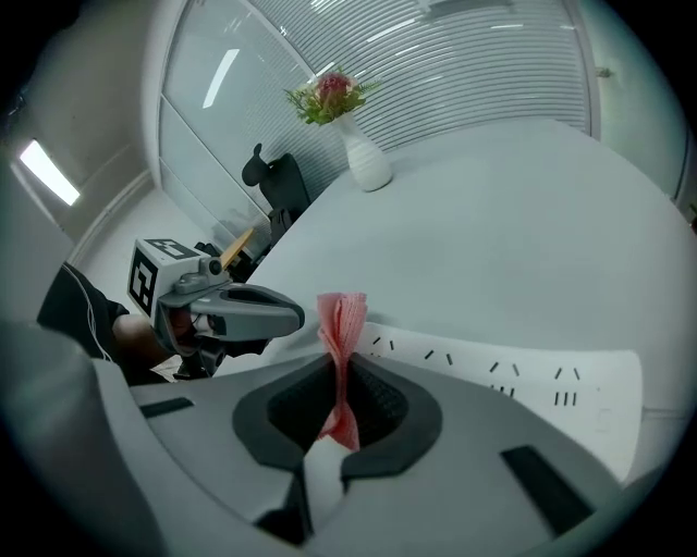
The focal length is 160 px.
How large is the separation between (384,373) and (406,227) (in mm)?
225

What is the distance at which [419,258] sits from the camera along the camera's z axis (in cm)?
19.5

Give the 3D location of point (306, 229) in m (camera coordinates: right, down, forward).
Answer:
(-0.122, -0.147, 0.505)

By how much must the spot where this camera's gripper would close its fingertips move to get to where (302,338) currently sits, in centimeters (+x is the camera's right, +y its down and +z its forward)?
(-5.4, 3.8, 11.5)

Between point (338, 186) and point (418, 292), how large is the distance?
0.645 m

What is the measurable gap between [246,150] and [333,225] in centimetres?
115.4

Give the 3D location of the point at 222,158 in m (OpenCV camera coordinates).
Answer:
(-1.034, -0.992, 1.020)

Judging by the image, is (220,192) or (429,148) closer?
(429,148)

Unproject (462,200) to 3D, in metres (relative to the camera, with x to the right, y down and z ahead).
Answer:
(0.185, -0.117, 0.213)

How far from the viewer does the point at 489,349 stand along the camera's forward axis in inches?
3.12

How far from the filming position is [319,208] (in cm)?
58.1

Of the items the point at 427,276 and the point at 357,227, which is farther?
the point at 357,227

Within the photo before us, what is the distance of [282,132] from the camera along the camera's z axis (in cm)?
74.9

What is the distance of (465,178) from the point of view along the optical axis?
24.0cm

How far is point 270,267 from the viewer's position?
0.466 metres

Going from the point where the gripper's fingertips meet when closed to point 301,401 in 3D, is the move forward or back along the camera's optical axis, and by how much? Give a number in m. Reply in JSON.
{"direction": "back", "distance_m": 0.036}

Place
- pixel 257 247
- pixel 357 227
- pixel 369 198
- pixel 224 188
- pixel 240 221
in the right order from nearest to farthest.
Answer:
pixel 357 227, pixel 369 198, pixel 224 188, pixel 240 221, pixel 257 247

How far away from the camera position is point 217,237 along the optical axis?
8.009 ft

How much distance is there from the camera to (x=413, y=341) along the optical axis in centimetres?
11.3

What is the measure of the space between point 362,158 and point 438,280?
0.354 meters

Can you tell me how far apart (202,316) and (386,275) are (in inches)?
8.32

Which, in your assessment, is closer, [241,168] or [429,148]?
[429,148]

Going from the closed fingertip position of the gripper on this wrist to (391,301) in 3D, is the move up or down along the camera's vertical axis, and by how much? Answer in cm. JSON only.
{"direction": "up", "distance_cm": 2.3}

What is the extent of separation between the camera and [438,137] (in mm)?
470

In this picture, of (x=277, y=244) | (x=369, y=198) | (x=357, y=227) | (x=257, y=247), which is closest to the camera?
(x=357, y=227)

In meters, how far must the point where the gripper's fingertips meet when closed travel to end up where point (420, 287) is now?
0.117

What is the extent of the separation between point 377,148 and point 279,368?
18.59 inches
